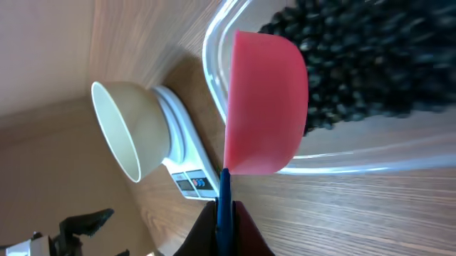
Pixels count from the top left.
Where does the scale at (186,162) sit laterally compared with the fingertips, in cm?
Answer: Left: 6.8 cm.
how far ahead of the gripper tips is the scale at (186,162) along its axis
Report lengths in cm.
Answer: 25.7 cm.
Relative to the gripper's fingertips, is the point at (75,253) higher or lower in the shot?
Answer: Lower.
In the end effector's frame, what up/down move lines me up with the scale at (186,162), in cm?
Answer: Down: 14.4 cm.
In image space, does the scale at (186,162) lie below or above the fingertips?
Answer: Above.
